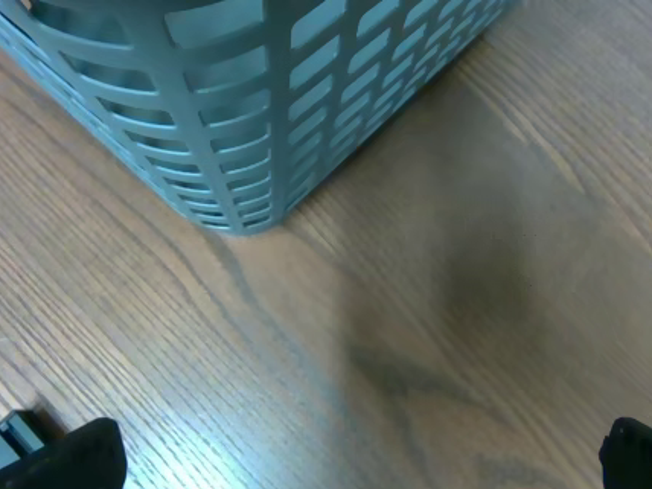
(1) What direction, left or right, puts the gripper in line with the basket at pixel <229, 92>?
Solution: Left, that's it.
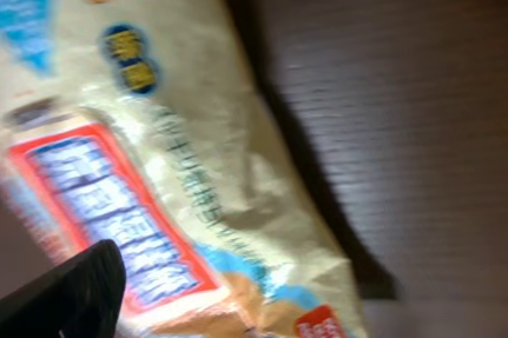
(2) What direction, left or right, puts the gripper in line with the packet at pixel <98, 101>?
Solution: Left, that's it.
